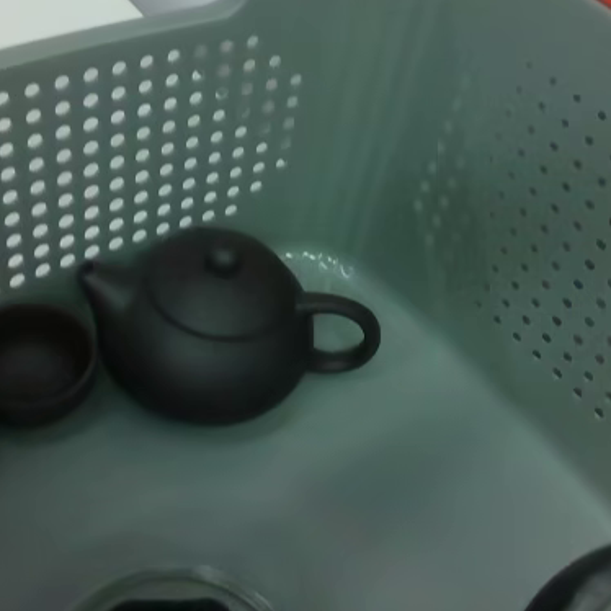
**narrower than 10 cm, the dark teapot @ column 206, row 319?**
Yep.

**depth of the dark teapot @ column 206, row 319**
Looks like 34.4 cm.

